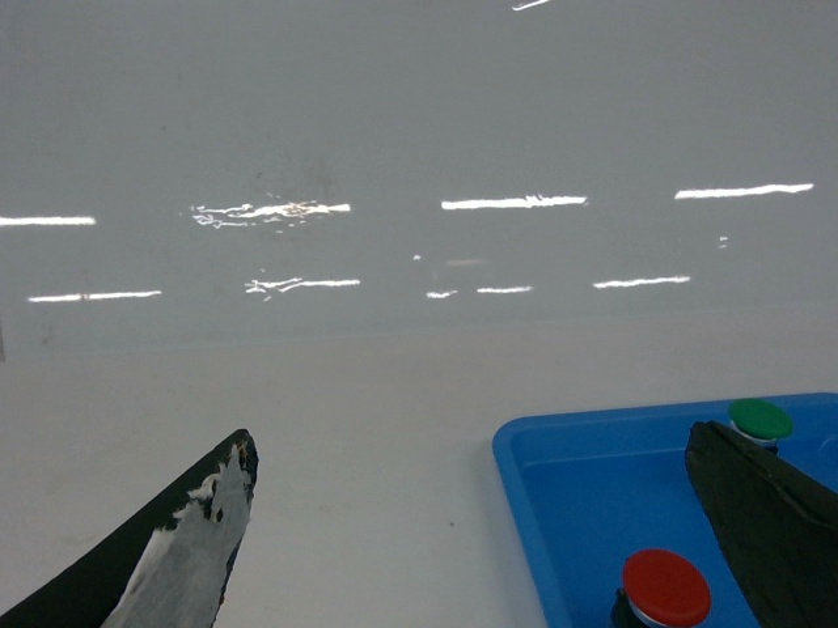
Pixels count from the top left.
Q: Would the green cap at 757,418 need to be nudged right or left to be horizontally centred in the image?
A: Left.
Q: From the viewpoint of the camera, is the green cap at 757,418 to the right or left of the tray at 597,487?
A: Right.
